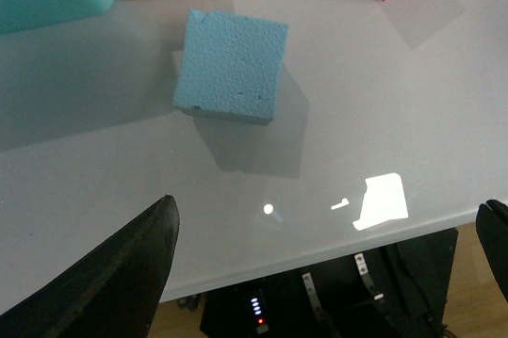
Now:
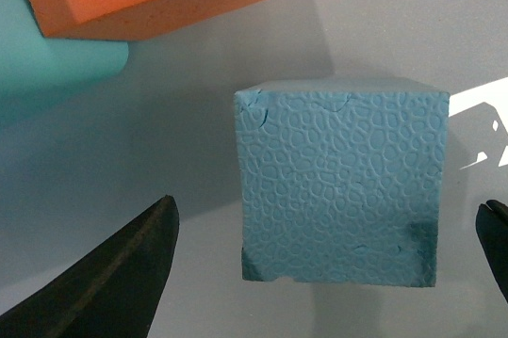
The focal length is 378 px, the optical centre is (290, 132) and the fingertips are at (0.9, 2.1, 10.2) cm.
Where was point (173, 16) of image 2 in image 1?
out of view
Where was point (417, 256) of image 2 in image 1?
[267, 101]
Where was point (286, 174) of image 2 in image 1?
[207, 50]
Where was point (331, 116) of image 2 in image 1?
[234, 25]
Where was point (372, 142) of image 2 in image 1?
[251, 41]
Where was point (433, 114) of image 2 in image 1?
[280, 32]
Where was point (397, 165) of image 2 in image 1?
[262, 53]
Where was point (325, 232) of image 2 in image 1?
[222, 83]
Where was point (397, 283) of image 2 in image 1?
[255, 116]
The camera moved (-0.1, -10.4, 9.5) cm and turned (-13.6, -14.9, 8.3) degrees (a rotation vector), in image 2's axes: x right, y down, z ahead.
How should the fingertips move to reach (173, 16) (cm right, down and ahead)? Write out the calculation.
Same point in image 1: out of view, so can't triangulate
Estimated depth ≈ 13.7 cm
Right of the camera = (x - centre x) · depth / focal length = (173 - 290) · 13.7 / 378 = -4.2 cm
Down from the camera = (y - centre y) · depth / focal length = (16 - 132) · 13.7 / 378 = -4.2 cm
From the fingertips = (right, down, depth) - fingertips = (-4.2, -4.2, 13.7) - (0.9, 2.1, 10.2) = (-5.1, -6.3, 3.5) cm
Would closing now pinch that exact spot? no
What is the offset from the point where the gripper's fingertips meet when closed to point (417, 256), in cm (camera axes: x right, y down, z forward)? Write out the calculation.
Same point in image 1: (267, 101)
Lens distortion: small
Corrected for the turn = (267, 101) rotated by (13.6, 14.9, -8.3) degrees = (356, 2)
Disparity in y = 2 - 256 = -254 px
Pixels from centre = 2 - 132 = -130 px
Depth = (focal length · move down - pixels from centre · move ahead) / disparity = (378 · (-10.4) - (-130) · 9.5) / (-254) = (-3931.2 - (-1235)) / (-254) = -2696.2 / (-254) = 10.6 cm
Right of the camera = (x - centre x) · depth / focal length = (417 - 290) · 10.6 / 378 = 3.6 cm
Down from the camera = (y - centre y) · depth / focal length = (256 - 132) · 10.6 / 378 = 3.5 cm
From the fingertips = (right, down, depth) - fingertips = (3.6, 3.5, 10.6) - (0.9, 2.1, 10.2) = (2.7, 1.4, 0.4) cm
Would closing now pinch that exact spot? maybe
